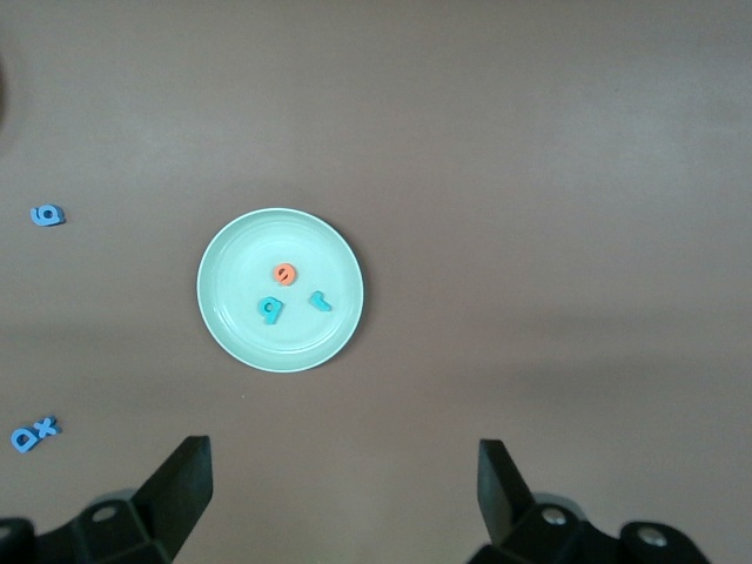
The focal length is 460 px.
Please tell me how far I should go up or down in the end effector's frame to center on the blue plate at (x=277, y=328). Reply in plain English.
Shift 43 millimeters down.
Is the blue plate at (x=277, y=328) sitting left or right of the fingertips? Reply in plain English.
For the blue plate, it's left.
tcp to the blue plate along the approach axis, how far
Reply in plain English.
About 403 millimeters, forward only.
